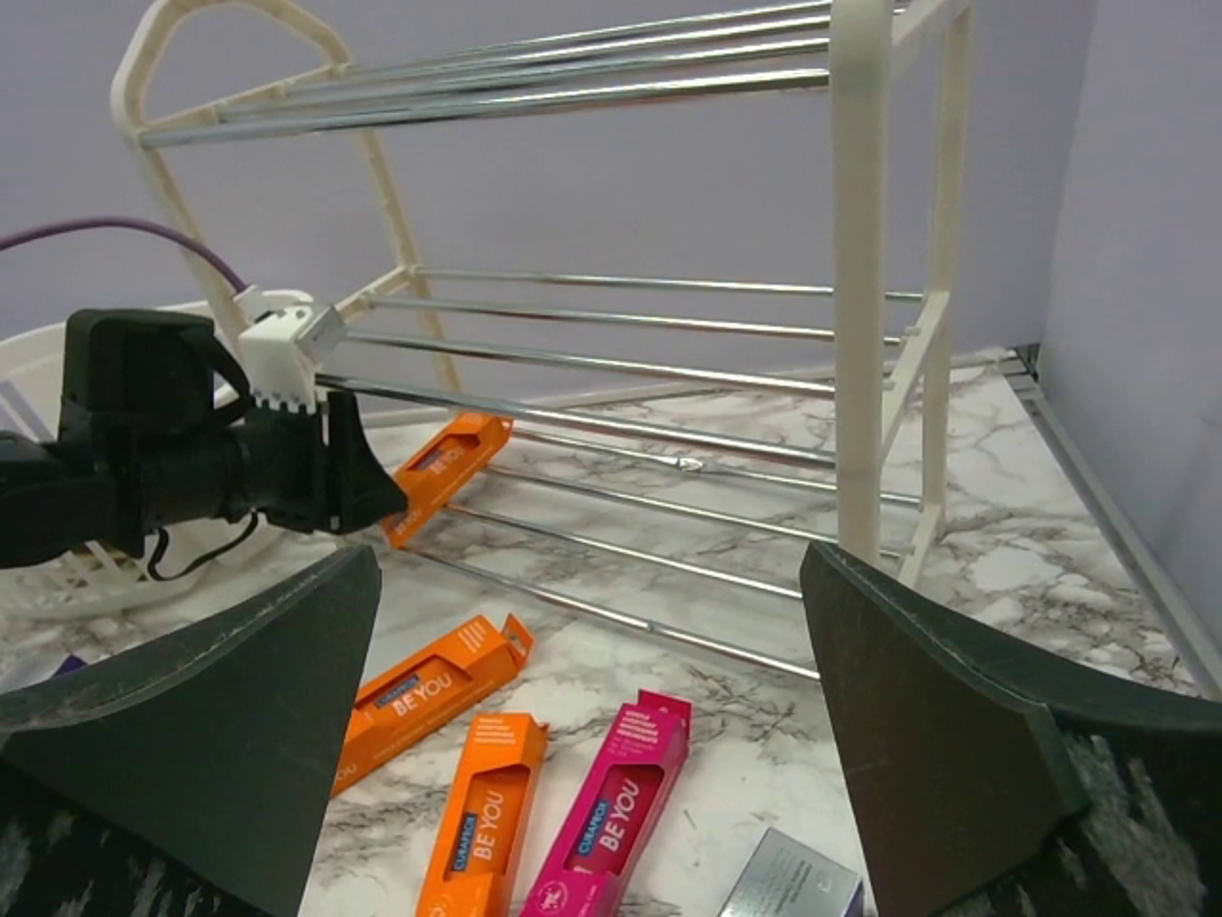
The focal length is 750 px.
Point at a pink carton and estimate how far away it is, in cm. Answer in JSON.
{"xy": [625, 791], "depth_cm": 40.7}
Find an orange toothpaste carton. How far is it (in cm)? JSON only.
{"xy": [464, 447], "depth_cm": 67.5}
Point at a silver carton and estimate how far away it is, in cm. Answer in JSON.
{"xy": [787, 879], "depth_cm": 34.1}
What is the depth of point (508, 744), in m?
0.437
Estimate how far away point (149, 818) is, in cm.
7.8
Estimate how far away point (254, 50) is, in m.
0.655
